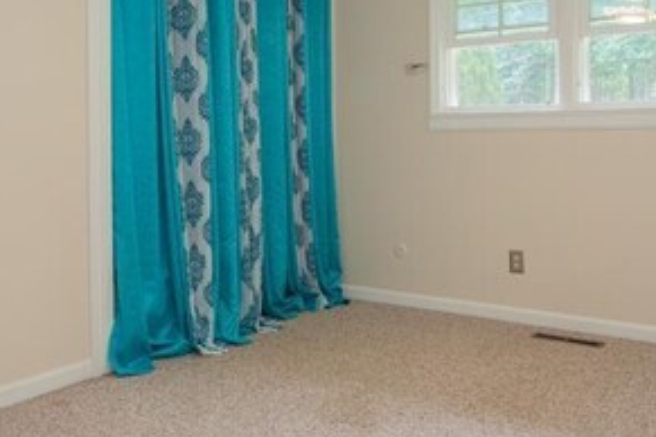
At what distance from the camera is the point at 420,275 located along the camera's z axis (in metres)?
3.97

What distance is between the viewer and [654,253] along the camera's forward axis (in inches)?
126

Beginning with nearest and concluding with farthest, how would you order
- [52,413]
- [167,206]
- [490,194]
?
[52,413] → [167,206] → [490,194]

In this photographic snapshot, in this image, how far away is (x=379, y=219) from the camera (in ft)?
13.4

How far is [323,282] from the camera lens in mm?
4071

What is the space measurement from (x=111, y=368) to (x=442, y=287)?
1.90 metres

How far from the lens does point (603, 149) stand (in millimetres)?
3279

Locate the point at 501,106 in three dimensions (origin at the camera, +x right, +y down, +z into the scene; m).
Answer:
(1.00, -0.65, 3.61)

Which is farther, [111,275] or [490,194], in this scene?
[490,194]

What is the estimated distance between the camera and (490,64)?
3642mm

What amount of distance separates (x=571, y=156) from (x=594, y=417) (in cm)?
146

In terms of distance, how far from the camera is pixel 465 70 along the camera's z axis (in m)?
3.74

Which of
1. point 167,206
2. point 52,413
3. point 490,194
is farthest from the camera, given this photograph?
point 490,194

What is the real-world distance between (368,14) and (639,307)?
2.29 m

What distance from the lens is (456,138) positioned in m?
3.73

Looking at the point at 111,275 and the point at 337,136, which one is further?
the point at 337,136

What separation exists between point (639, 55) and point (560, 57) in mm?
389

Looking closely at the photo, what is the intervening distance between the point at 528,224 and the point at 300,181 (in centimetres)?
136

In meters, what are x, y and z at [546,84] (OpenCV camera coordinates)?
(1.22, -0.75, 3.47)

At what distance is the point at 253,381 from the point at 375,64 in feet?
6.87

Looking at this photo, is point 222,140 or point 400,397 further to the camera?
point 222,140

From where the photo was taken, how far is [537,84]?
11.5 ft

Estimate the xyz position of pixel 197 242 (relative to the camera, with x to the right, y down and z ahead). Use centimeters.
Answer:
(-64, 10, 324)
